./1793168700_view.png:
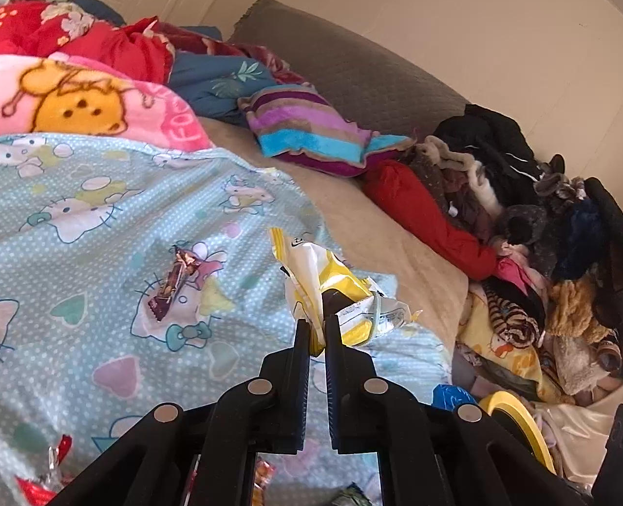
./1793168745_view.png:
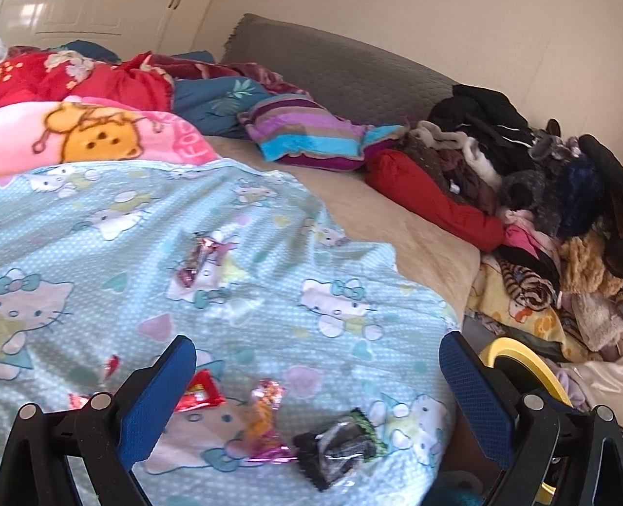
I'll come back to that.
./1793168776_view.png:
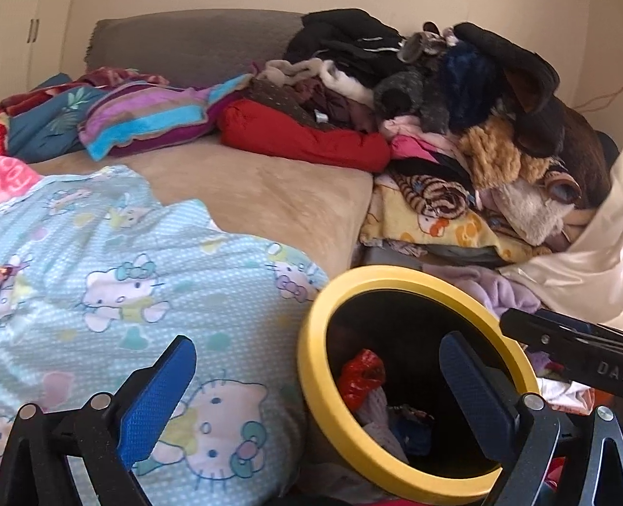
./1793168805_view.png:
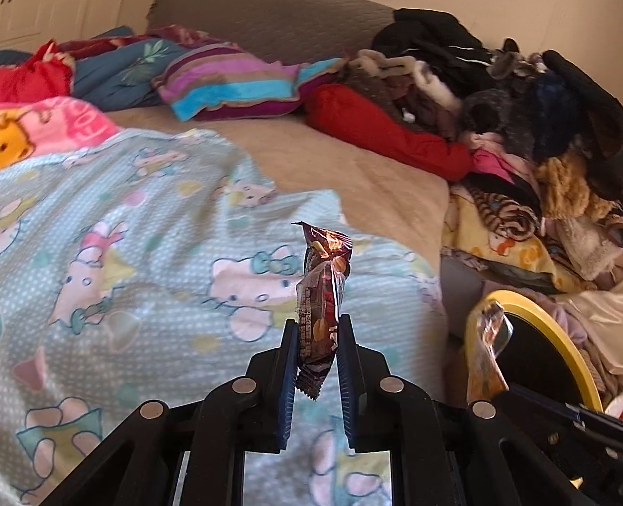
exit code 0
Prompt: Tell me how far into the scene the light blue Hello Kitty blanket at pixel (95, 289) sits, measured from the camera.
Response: 0.194 meters.

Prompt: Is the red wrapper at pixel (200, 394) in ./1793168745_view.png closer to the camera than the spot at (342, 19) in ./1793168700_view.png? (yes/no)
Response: Yes.

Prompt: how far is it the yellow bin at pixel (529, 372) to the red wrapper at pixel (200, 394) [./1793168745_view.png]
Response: 0.487 meters.

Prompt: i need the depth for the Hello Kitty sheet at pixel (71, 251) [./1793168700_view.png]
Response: 0.193 meters.

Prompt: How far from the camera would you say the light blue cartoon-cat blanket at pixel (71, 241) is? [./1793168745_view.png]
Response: 0.239 meters.

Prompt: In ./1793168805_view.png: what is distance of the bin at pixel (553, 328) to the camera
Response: 0.310 meters.

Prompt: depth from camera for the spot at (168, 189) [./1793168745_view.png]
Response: 0.401 meters.

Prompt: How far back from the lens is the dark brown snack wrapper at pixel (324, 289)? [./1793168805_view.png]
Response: 0.121 meters.

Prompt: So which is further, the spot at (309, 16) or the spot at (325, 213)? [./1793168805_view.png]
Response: The spot at (309, 16).

